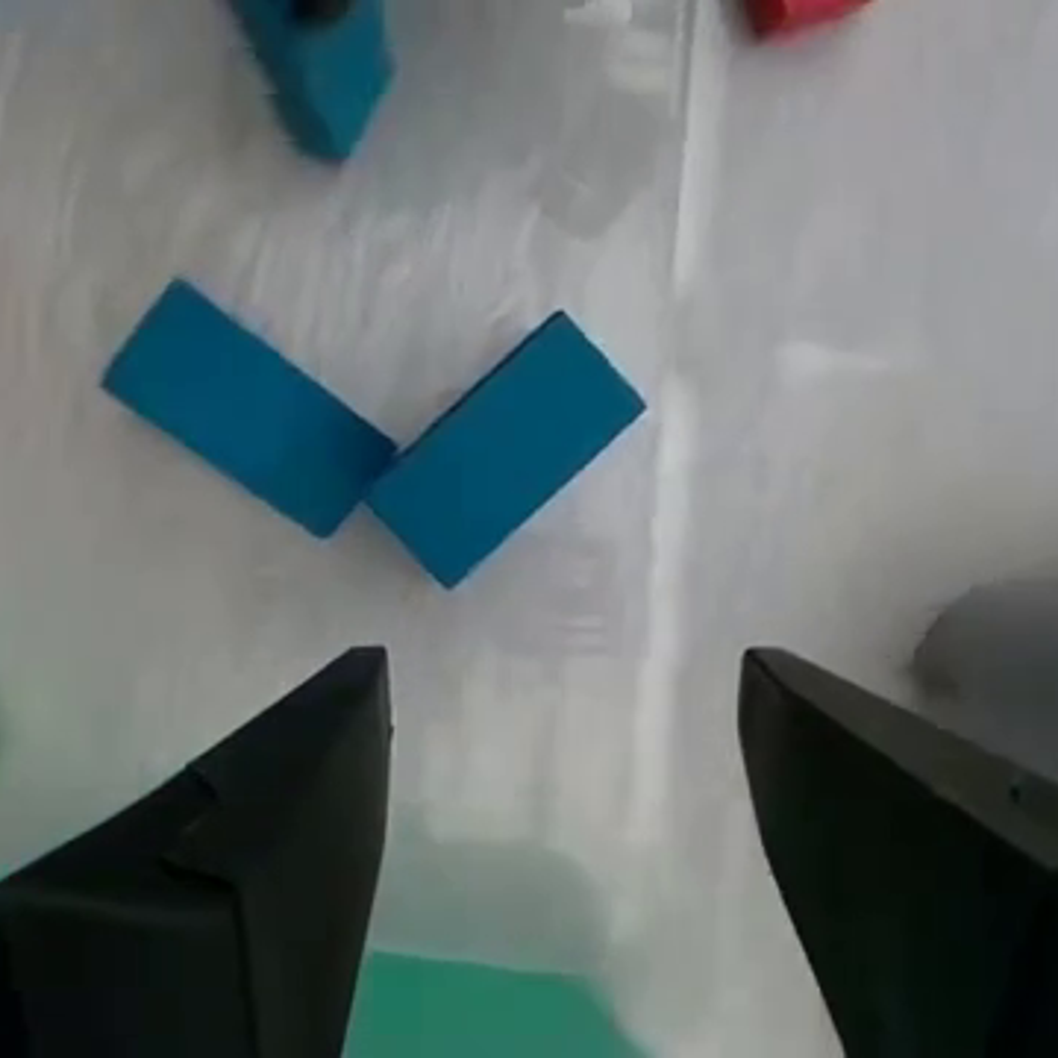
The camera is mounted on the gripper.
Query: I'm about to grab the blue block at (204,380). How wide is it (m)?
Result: ~0.030 m
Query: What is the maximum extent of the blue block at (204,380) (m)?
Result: ~0.065 m
